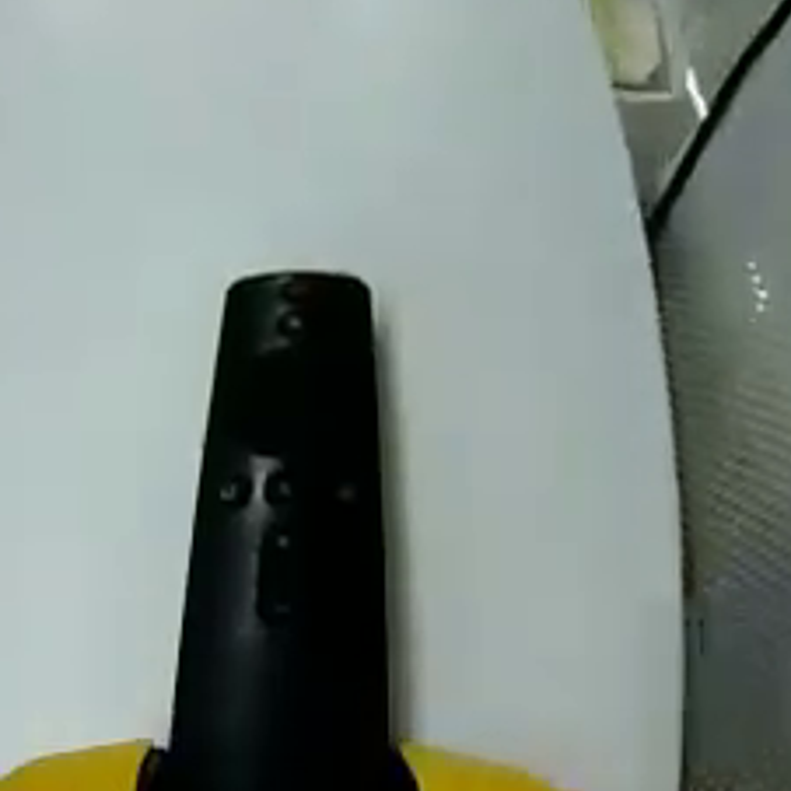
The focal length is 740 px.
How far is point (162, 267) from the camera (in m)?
0.214
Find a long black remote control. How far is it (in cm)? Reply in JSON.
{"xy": [274, 775], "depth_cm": 10.0}
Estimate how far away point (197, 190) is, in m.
0.239
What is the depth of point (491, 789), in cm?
8.7
